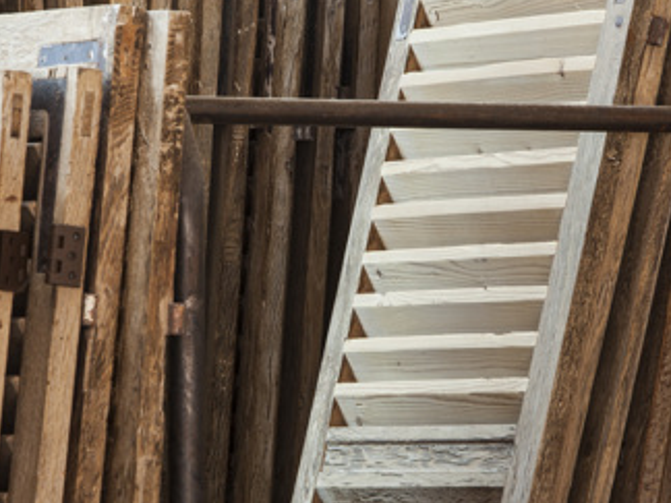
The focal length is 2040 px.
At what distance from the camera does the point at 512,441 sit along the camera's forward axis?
566 centimetres

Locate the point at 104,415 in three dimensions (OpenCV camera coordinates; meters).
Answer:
(-0.49, 0.35, 4.32)

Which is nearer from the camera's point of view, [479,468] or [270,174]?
[479,468]

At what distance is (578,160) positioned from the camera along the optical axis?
5553 millimetres

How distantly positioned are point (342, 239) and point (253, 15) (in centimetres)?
87

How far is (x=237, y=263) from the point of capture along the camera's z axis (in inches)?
284

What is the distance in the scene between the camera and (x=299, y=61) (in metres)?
7.38

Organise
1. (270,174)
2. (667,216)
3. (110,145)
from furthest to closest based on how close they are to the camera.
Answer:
(270,174) > (667,216) > (110,145)

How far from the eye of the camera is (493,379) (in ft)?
19.0

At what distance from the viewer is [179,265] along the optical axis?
4.56 meters

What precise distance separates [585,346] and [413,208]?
0.95 m

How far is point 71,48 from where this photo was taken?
14.5 feet

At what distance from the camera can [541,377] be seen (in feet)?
17.8

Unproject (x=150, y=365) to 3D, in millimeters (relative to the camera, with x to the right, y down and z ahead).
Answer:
(-396, 243, 4344)

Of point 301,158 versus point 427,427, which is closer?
point 427,427

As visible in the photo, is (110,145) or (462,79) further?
(462,79)

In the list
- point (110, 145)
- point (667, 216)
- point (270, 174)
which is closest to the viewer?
point (110, 145)

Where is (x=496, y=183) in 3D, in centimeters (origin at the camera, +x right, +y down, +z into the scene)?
(47, -20, 603)

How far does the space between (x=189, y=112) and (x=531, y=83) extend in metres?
1.75

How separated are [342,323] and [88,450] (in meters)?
1.97

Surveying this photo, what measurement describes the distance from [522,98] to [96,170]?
81.4 inches

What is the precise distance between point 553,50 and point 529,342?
0.91 m

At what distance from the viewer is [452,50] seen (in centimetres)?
631
